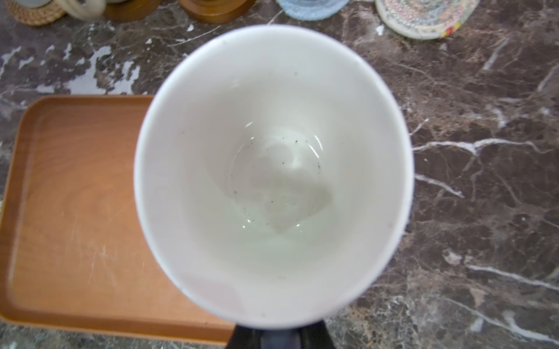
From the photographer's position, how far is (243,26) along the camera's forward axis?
0.23 metres

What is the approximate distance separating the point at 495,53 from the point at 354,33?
0.478 feet

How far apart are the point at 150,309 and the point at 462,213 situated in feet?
1.04

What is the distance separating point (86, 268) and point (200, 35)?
0.880 feet

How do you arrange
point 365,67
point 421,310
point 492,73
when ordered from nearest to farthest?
1. point 365,67
2. point 421,310
3. point 492,73

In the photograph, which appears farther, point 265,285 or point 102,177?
point 102,177

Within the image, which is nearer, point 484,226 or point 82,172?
point 484,226

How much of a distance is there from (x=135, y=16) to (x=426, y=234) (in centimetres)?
39.3

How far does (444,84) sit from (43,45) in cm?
47.1

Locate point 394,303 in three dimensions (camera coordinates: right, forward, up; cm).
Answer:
(10.9, 18.3, -11.3)

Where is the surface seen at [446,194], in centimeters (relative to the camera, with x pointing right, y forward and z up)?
(16.5, 19.1, -1.9)

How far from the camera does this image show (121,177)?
21.3 cm

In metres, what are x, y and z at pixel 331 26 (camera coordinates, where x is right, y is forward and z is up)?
(0.060, 0.220, 0.155)

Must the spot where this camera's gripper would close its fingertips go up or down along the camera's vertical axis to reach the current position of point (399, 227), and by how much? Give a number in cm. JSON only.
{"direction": "up", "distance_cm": 3.6}

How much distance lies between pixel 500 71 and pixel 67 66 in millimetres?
487

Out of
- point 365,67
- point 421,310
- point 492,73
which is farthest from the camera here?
point 492,73

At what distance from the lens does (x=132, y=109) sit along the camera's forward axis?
0.727ft

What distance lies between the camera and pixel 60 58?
241 mm

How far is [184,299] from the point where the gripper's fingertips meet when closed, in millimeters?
147

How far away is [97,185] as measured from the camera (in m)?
0.21

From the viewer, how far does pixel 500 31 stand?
20.7cm

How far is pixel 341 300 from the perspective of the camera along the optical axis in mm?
56

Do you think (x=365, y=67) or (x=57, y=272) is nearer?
(x=365, y=67)

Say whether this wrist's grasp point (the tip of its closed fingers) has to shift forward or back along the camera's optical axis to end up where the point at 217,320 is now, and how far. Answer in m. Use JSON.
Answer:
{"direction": "forward", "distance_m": 0.093}

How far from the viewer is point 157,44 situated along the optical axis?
9.20 inches

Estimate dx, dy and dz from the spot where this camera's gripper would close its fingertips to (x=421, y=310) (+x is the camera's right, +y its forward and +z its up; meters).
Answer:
(0.134, 0.086, -0.067)

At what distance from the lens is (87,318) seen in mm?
195
